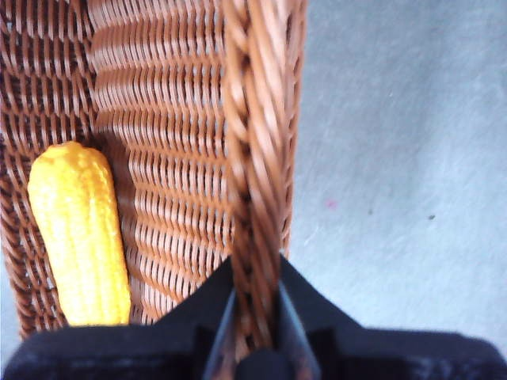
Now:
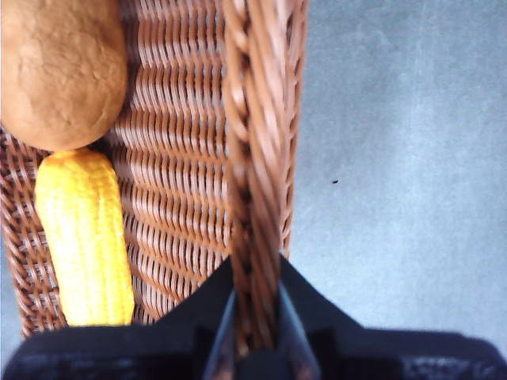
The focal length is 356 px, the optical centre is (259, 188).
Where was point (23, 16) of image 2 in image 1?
hidden
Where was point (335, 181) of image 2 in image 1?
[428, 217]
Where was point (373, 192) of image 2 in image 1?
[465, 234]
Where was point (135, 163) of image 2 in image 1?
moved
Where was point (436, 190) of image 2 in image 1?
out of view
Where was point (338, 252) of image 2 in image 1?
[420, 288]
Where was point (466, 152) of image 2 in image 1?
out of view
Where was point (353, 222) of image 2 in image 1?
[441, 260]
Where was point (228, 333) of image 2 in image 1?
on the gripper
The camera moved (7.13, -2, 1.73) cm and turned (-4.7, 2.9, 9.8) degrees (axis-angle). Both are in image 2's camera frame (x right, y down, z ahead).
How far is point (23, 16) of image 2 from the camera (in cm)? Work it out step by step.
Same point in image 1: hidden, so can't triangulate
Depth ≈ 15.5 cm
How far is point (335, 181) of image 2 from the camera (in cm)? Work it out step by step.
Same point in image 1: (428, 217)
Lens distortion: small
With the camera's turn undone = (428, 217) rotated by (4.7, -2.9, -9.8) degrees = (406, 161)
Shift in x = 406 − 335 = 71 px
Pixels from centre = 406 − 259 = 147 px
Depth = (focal length × move right − pixels from centre × move ahead) ÷ shift = (356 × 7.13 − 147 × 1.73) ÷ 71 = (2538.28 − 254.31) ÷ 71 = 2283.97 ÷ 71 = 32.2 cm
